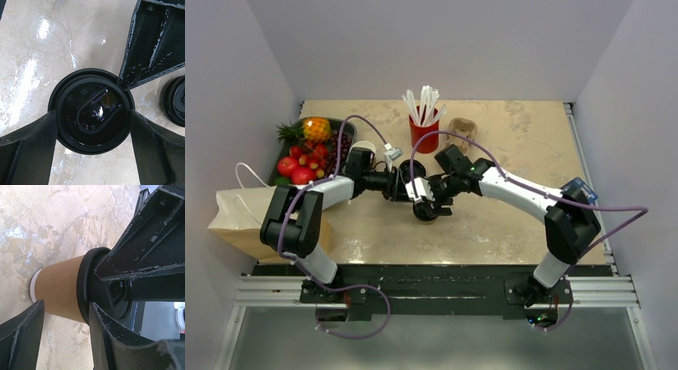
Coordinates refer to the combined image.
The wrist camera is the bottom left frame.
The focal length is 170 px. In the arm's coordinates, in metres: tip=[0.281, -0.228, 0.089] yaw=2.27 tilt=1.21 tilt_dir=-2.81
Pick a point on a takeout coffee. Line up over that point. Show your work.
Takeout coffee: pixel (61, 287)
Spot straight below the gripper: (20, 307)
Error right in the picture ≈ 0.004 m
Error up in the picture ≈ 0.017 m
Picture right, in the arm's axes = (cos(yaw), sin(yaw)) = (cos(2.27), sin(2.27)) = (-0.644, 0.765)
Picture up, in the arm's axes = (-sin(yaw), cos(yaw)) = (-0.765, -0.644)
Move = error right × picture right + error up × picture up = 0.004 × (-0.644, 0.765) + 0.017 × (-0.765, -0.644) = (-0.016, -0.008) m
Target = tip + move = (0.281, -0.228) + (-0.016, -0.008) = (0.265, -0.236) m
Length of the move = √((-0.016)² + (-0.008)²) = 0.018 m
Lined up before moving (within 0.02 m)? 0.018 < 0.02, so yes
